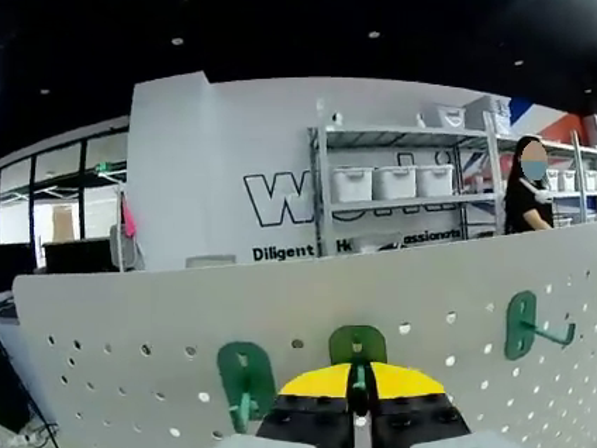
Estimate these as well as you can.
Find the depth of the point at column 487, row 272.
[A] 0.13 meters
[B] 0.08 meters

A

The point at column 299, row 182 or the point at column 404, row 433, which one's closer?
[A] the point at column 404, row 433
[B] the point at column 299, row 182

A

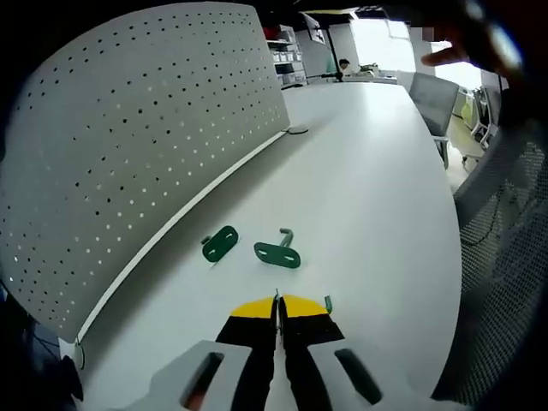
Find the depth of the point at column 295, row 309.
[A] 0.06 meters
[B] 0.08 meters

B

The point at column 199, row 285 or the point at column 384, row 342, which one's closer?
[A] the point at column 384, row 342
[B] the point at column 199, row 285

A

